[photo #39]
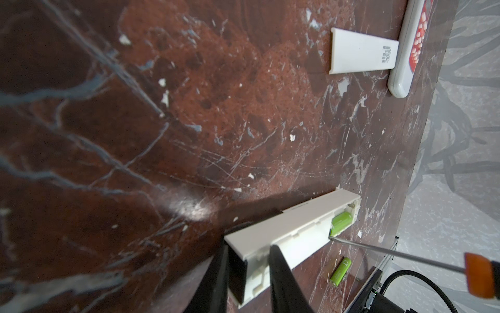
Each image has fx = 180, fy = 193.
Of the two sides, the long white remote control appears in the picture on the right.
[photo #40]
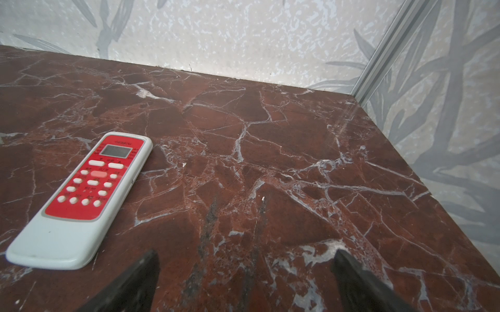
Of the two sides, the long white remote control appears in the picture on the left.
